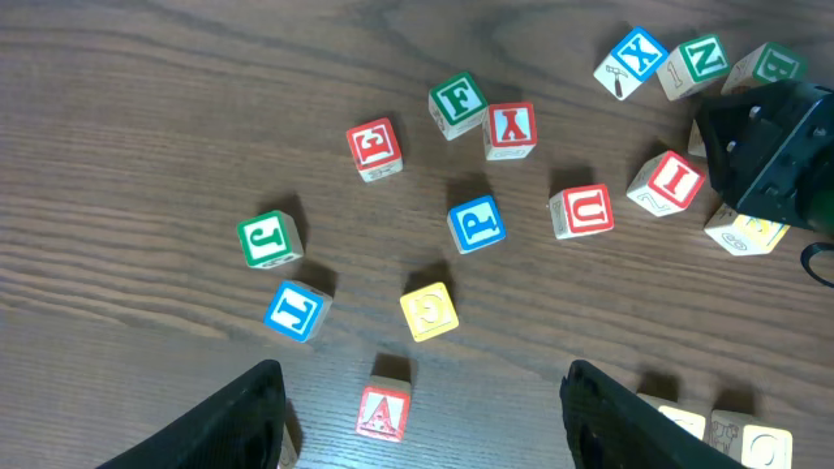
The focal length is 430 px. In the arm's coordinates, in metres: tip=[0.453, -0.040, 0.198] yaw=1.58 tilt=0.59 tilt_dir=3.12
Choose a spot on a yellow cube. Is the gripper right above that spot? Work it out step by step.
Yellow cube: at (426, 304)
Spot straight below the gripper: (412, 326)
Offset right in the image ≈ 0.009 m
Offset up in the image ≈ 0.014 m
Image right, in the arm's axes = (cos(yaw), sin(yaw)) = (cos(1.58), sin(1.58)) = (-0.009, 1.000)
Image up, in the arm's axes = (-sin(yaw), cos(yaw)) = (-1.000, -0.009)
Move = offset right * image right + offset up * image up = 0.009 * (-0.009, 1.000) + 0.014 * (-1.000, -0.009) = (-0.014, 0.009) m
Goal = tip + move = (0.453, -0.040) + (-0.014, 0.009) = (0.439, -0.031) m
Distance to move = sqrt((-0.014)^2 + 0.009^2) = 0.017 m
Lined up (within 0.02 m)? 0.017 < 0.02, so yes
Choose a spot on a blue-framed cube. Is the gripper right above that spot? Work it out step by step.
Blue-framed cube: at (476, 223)
Spot straight below the gripper: (412, 326)
Offset right in the image ≈ 0.041 m
Offset up in the image ≈ 0.066 m
Image right, in the arm's axes = (cos(yaw), sin(yaw)) = (cos(1.58), sin(1.58)) = (-0.009, 1.000)
Image up, in the arm's axes = (-sin(yaw), cos(yaw)) = (-1.000, -0.009)
Move = offset right * image right + offset up * image up = 0.041 * (-0.009, 1.000) + 0.066 * (-1.000, -0.009) = (-0.066, 0.040) m
Goal = tip + move = (0.453, -0.040) + (-0.066, 0.040) = (0.387, 0.000) m
Distance to move = sqrt((-0.066)^2 + 0.040^2) = 0.077 m
Lined up (within 0.02 m)? 0.077 >= 0.02, so no
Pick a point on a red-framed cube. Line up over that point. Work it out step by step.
Red-framed cube: at (372, 138)
Spot straight below the gripper: (412, 326)
Offset right in the image ≈ -0.028 m
Offset up in the image ≈ 0.121 m
Image right, in the arm's axes = (cos(yaw), sin(yaw)) = (cos(1.58), sin(1.58)) = (-0.009, 1.000)
Image up, in the arm's axes = (-sin(yaw), cos(yaw)) = (-1.000, -0.009)
Move = offset right * image right + offset up * image up = -0.028 * (-0.009, 1.000) + 0.121 * (-1.000, -0.009) = (-0.121, -0.029) m
Goal = tip + move = (0.453, -0.040) + (-0.121, -0.029) = (0.332, -0.069) m
Distance to move = sqrt((-0.121)^2 + (-0.029)^2) = 0.124 m
Lined up to begin with (within 0.02 m)? 0.124 >= 0.02, so no
